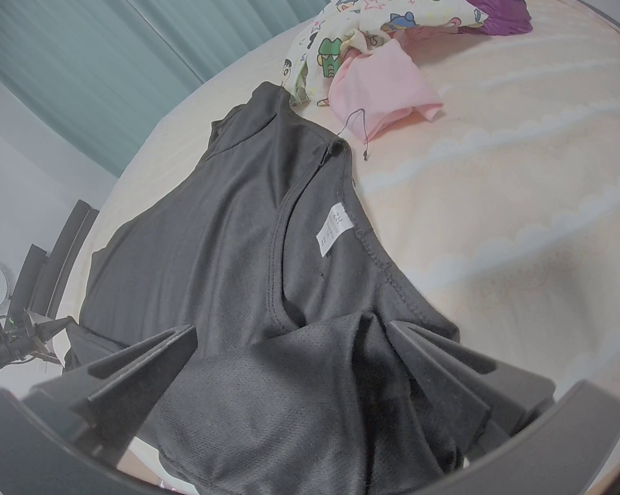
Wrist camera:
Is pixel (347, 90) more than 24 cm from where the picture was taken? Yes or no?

No.

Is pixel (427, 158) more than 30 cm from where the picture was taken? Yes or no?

No.

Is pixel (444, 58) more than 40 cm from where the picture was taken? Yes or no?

No.

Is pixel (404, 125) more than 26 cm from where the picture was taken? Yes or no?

No.

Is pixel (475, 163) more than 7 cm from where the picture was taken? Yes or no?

Yes.

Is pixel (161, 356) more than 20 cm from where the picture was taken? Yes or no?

No.

